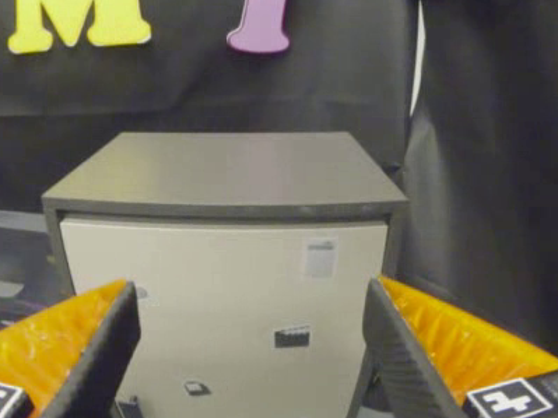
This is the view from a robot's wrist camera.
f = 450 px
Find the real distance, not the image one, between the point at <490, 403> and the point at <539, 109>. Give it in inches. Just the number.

25.1

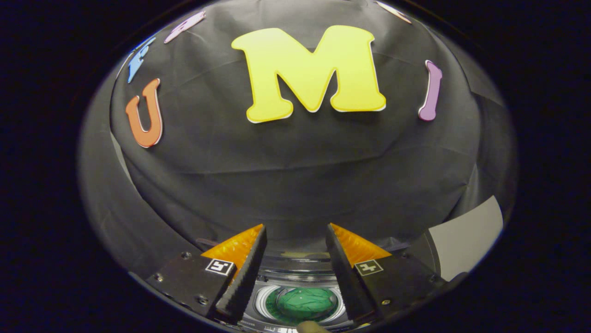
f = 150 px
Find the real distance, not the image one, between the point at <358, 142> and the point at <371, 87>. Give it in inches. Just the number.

7.5

